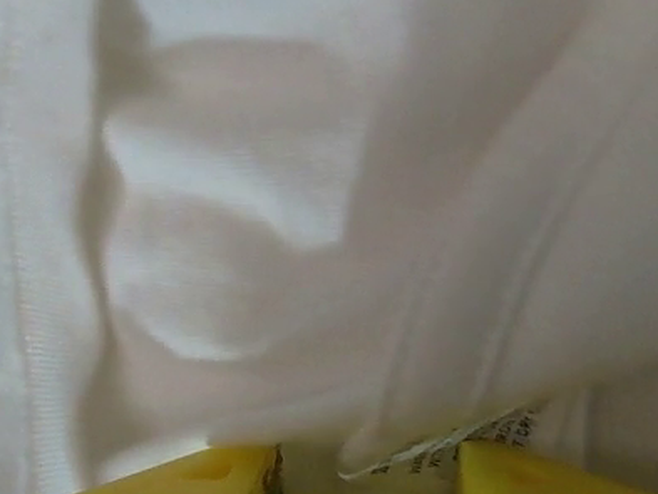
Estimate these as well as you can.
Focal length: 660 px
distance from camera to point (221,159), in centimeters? It's 9.2 cm away.
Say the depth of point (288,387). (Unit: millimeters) Its depth is about 92 mm.
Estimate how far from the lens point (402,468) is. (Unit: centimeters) That's 9.0 cm.
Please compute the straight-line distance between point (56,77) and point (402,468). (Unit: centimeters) roughly 7.7 cm
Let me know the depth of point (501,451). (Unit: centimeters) 8.4 cm or so.
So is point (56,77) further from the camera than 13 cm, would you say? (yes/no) No.
